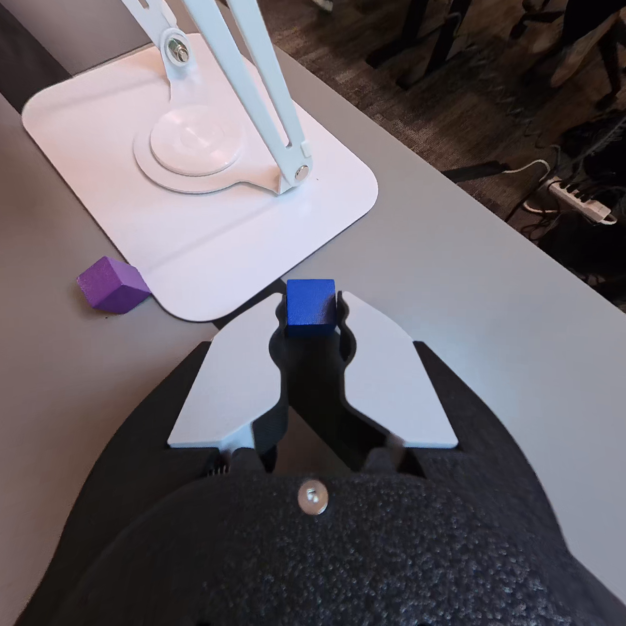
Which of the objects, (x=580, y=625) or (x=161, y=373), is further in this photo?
(x=161, y=373)

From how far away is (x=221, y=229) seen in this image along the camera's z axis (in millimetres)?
168

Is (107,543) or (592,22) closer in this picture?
(107,543)

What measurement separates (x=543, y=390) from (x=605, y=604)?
0.316ft

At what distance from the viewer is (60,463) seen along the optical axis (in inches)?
5.00

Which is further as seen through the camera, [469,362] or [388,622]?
[469,362]

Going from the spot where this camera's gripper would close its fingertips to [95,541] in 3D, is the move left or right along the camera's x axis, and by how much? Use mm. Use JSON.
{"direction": "left", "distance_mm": 39}

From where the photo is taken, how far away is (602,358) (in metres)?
0.161

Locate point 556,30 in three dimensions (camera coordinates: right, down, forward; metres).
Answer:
(1.155, -1.340, 1.246)

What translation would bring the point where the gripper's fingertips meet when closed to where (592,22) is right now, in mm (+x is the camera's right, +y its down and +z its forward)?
(1183, -1220, 968)

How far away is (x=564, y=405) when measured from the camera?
0.151 m

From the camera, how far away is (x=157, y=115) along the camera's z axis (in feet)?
0.620

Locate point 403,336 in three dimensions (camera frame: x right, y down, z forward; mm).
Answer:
(33, 9, 97)

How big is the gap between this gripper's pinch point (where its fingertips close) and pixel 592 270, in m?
1.349

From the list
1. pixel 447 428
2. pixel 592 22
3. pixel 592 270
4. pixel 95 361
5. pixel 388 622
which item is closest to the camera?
pixel 388 622

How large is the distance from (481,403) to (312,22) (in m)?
2.074

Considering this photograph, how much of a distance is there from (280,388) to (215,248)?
11.9 centimetres

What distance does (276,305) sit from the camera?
0.115 metres

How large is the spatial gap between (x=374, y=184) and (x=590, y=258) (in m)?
1.304

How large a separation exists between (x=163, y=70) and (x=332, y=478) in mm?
299

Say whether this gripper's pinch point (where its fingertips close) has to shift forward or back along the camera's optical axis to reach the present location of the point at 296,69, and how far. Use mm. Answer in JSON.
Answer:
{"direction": "forward", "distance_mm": 81}

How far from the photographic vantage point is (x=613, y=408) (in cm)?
15.2

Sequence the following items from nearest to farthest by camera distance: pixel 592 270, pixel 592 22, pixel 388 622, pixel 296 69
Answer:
pixel 388 622, pixel 296 69, pixel 592 270, pixel 592 22

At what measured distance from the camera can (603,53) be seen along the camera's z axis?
125.8 centimetres

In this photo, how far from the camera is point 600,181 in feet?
3.313

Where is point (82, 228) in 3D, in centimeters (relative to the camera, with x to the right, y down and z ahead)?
(-14.6, -5.3, 16.6)

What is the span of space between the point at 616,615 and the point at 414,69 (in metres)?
1.876
